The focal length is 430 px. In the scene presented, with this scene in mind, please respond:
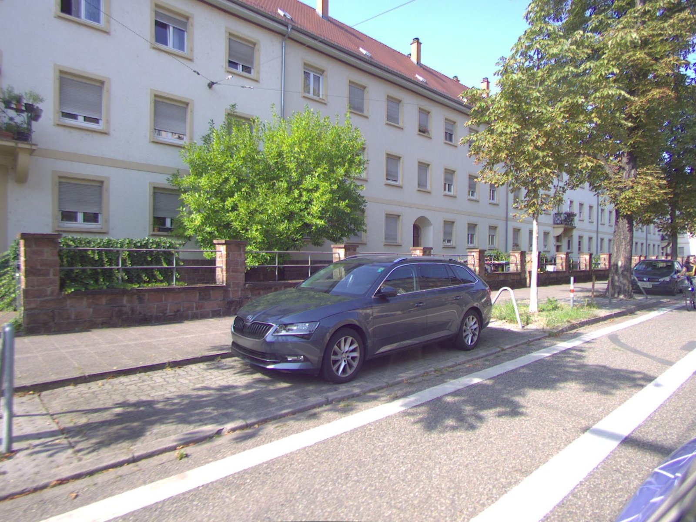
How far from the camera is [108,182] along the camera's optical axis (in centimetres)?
1296

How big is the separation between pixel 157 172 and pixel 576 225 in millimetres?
35520

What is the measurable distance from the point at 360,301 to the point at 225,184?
8.68m

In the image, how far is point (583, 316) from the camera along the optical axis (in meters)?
10.5

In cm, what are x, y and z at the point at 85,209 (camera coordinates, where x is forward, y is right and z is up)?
(1267, -801, 152)

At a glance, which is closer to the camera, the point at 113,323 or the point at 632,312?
the point at 113,323

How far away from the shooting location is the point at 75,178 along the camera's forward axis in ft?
40.7

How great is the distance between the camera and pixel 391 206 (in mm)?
22475

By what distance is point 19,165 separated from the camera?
10.8 meters

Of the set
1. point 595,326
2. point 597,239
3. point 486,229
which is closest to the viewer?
point 595,326

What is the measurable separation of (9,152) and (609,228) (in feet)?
170

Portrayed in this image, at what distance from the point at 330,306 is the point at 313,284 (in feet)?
3.92

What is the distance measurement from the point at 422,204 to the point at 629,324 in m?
15.1

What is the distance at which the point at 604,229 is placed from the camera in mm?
46517

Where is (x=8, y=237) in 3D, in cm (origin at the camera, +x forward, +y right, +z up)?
(1118, -923, 61)

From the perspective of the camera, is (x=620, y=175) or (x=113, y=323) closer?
(x=113, y=323)

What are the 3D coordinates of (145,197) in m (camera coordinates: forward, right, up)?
(13.74, -6.63, 1.99)

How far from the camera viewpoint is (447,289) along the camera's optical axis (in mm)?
6686

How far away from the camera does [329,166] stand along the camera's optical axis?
45.8 feet

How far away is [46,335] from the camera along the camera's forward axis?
6527 mm

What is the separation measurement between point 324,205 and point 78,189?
24.4ft

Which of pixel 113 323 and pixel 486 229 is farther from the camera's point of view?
pixel 486 229

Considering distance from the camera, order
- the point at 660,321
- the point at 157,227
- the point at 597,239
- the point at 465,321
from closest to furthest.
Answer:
the point at 465,321 → the point at 660,321 → the point at 157,227 → the point at 597,239
